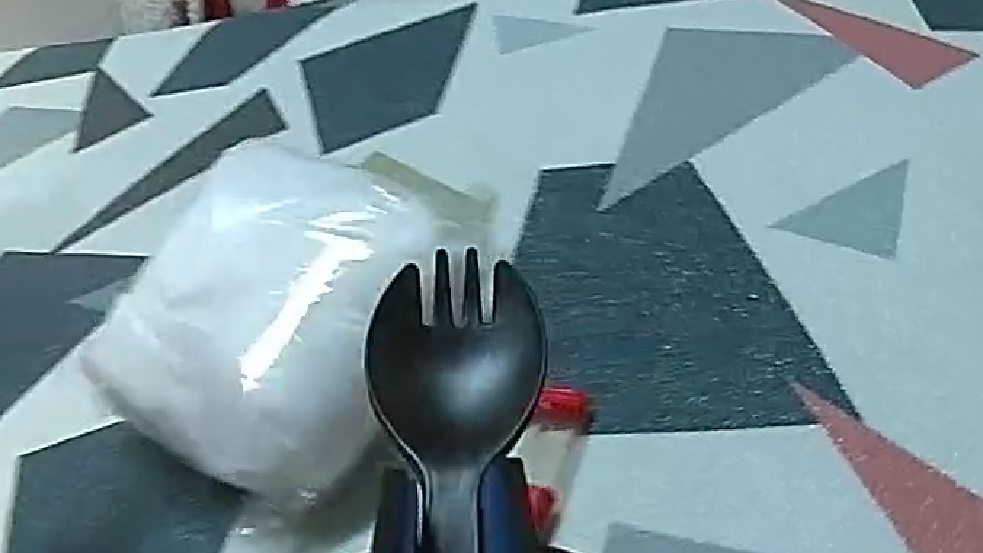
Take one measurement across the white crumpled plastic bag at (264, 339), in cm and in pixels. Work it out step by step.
True size ~ 10.2 cm
Opposite edges: (189, 464), (369, 166)
Apparent size = sqrt((369 - 189)**2 + (464 - 166)**2) = 348 px
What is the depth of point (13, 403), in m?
0.33
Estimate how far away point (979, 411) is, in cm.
22.1
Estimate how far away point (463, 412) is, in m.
0.13
